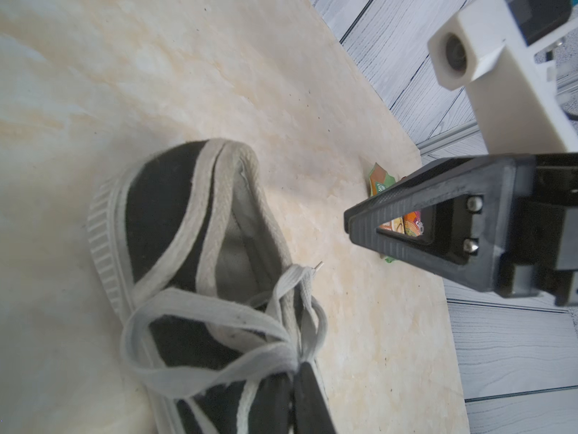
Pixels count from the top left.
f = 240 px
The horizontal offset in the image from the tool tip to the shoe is 36 mm left.
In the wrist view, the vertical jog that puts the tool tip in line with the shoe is 36 mm up.
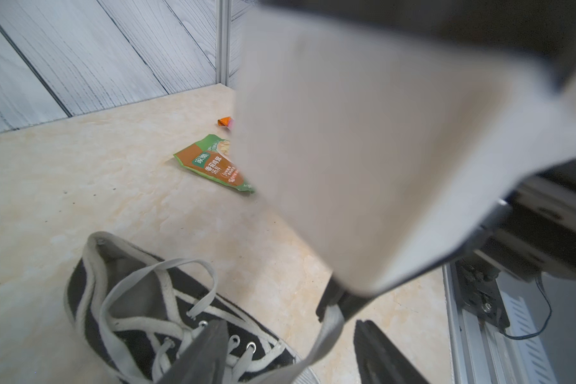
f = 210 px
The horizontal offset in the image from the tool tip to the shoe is 98 mm left.
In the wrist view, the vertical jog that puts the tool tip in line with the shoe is 55 mm down.
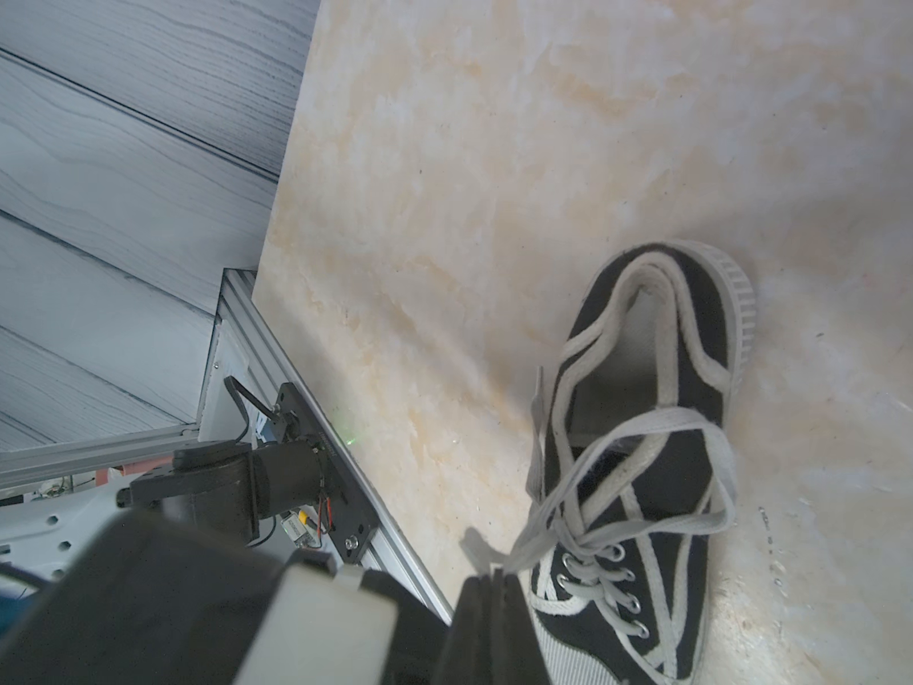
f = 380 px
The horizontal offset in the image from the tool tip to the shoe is 52 mm right.
